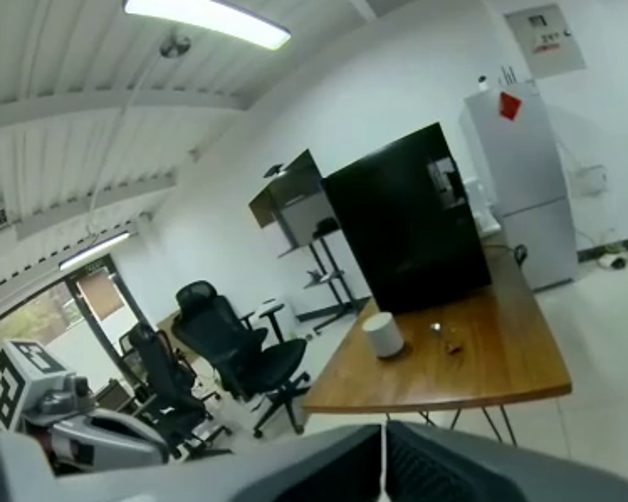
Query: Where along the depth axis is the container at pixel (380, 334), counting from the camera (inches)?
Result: About 22.5 in from the camera.
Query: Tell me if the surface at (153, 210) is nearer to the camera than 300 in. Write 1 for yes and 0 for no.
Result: 1
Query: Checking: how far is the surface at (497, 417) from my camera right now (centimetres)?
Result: About 76.4 cm.
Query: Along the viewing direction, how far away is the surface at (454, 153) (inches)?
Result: Its depth is about 75.1 in.
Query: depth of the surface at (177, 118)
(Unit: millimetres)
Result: Depth: 2853 mm.
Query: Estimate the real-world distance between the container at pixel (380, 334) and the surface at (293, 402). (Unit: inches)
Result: Approximately 62.2 in.
